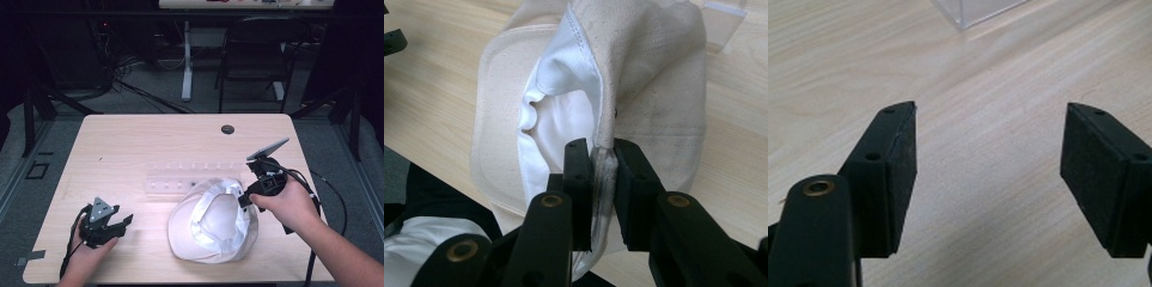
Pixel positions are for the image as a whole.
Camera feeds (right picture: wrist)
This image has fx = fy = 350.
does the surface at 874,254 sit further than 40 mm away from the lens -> Yes.
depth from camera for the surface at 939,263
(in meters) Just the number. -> 0.131
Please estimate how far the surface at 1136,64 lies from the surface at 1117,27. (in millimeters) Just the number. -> 27
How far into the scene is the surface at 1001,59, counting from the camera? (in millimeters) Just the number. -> 179
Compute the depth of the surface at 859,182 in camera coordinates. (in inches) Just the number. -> 3.0
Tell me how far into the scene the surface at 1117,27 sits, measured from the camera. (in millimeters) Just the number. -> 187
